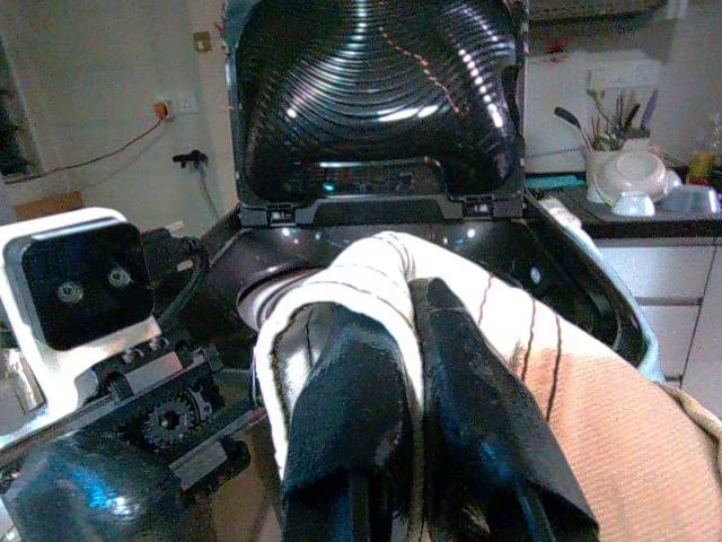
Input: Point (x=489, y=63): more than 100 cm from the lens or not?
Output: no
Input: Of point (x=584, y=185) and point (x=253, y=70), is the latter farther from the camera?
Output: no
Input: Tell me the distance from the viewpoint to point (x=518, y=101). Answer in centimetres. No need to be exact.
Output: Approximately 65 cm.
